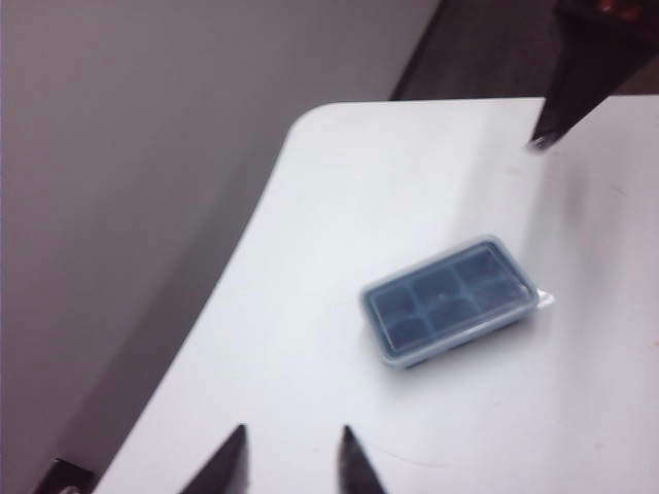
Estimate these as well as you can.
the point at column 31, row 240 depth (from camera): 58.0 cm
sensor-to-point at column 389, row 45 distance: 149.7 cm
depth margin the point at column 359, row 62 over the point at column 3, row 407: 74.4 cm
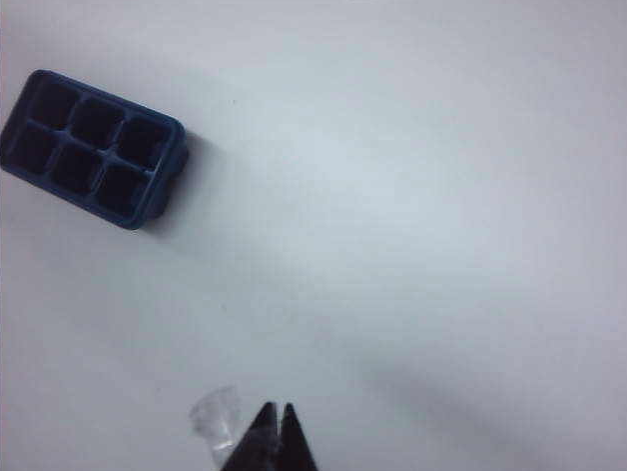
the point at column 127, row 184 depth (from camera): 26.0 cm
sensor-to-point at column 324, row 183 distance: 26.9 cm
